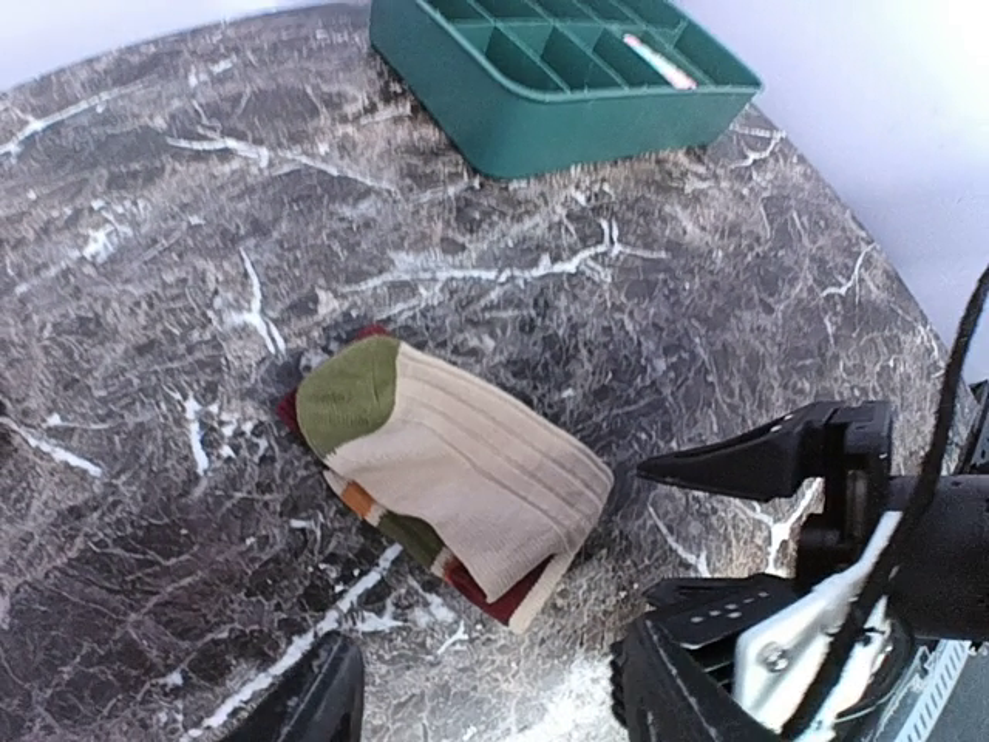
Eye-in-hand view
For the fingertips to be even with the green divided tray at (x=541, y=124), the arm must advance 0.276 meters.
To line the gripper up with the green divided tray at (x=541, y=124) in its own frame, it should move 0.035 meters to the right and 0.102 meters up.
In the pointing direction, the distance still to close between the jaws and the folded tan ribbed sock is 0.134 meters.
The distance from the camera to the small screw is 0.097 meters.
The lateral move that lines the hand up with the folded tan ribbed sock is 0.017 meters to the left.
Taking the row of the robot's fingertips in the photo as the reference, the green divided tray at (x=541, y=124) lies above it.
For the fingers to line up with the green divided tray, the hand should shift 0.035 meters to the right.
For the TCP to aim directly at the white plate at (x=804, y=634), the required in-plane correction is 0.073 meters to the right and 0.011 meters down.
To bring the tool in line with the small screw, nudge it right.
